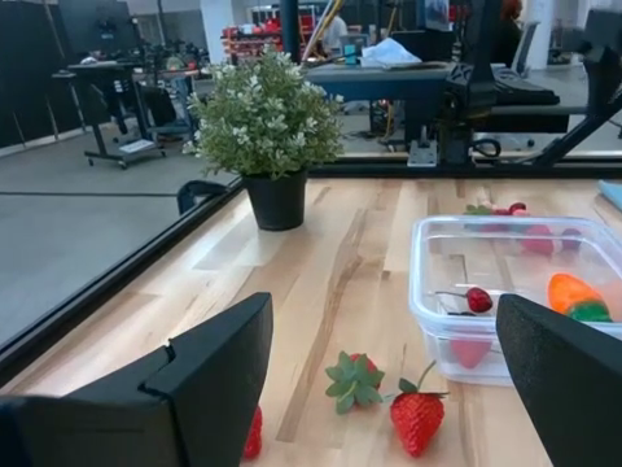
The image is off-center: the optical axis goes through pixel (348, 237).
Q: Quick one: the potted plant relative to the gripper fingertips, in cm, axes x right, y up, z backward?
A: (-9.5, 13.9, -35.5)
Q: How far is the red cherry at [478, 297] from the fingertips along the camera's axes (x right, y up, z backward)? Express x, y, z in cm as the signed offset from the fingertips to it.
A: (10.2, -3.2, -24.9)
